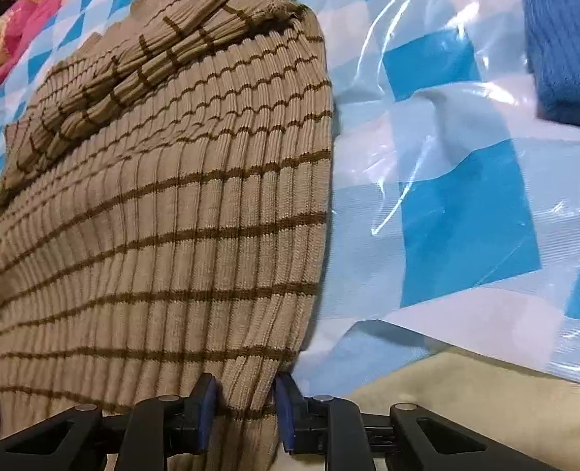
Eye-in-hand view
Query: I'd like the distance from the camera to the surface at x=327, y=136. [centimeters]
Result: Estimated at 16.7 cm.
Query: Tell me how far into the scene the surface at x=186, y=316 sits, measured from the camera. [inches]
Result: Estimated at 6.3 in.
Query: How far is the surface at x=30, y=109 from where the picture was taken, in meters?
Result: The camera is 0.371 m from the surface at x=30, y=109.
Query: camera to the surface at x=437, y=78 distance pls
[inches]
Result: Approximately 6.9 in.
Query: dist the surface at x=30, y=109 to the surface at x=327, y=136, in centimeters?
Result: They're about 40.6 cm apart.
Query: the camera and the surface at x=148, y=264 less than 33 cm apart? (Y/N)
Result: Y
